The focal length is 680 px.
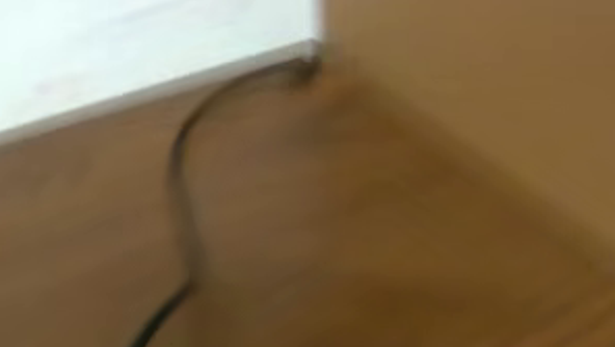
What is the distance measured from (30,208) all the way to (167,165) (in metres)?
0.076

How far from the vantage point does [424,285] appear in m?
0.296

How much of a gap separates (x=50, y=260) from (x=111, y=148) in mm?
95

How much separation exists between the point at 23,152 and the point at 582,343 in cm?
30.0

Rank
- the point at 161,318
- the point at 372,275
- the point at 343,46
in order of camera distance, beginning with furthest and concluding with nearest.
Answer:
the point at 343,46
the point at 372,275
the point at 161,318

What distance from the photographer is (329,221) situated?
0.331m

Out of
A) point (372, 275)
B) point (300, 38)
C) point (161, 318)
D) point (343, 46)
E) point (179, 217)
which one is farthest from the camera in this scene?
point (300, 38)

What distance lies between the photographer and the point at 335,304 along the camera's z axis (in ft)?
0.935

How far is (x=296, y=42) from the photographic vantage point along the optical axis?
46.4cm

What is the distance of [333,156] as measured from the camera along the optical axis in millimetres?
375

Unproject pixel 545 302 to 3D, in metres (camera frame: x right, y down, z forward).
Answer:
(0.099, 0.055, 0.289)

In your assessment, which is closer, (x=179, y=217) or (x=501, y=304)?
(x=501, y=304)

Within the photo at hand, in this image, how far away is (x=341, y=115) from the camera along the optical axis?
0.409 meters

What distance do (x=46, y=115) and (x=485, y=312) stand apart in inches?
10.48

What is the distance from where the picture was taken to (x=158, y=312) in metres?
0.279

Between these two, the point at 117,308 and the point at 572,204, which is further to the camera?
the point at 572,204

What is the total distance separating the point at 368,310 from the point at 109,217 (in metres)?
0.137

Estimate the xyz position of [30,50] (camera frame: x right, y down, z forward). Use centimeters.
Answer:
(-15.3, -6.7, 36.5)

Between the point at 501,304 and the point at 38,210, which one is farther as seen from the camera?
the point at 38,210

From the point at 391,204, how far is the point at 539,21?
106 mm

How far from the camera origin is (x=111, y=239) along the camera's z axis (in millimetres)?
316

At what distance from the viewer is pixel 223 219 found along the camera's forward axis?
0.329 meters

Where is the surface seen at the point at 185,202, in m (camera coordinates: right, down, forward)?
(-0.062, 0.015, 0.340)
